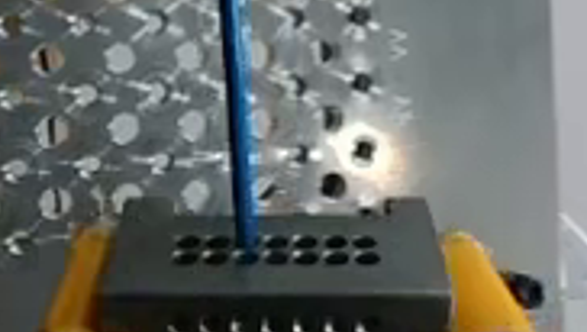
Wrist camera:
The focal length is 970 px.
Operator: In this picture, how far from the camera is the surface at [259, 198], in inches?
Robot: The surface at [259, 198] sits about 11.1 in away.
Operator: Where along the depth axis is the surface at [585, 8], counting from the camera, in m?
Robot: Approximately 0.319 m.
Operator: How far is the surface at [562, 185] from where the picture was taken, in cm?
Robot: Its depth is about 32.3 cm.
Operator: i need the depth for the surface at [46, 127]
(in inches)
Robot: It's 10.5 in away.
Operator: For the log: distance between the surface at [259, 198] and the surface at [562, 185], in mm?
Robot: Somewhere around 106 mm.
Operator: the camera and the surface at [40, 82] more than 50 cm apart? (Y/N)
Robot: N
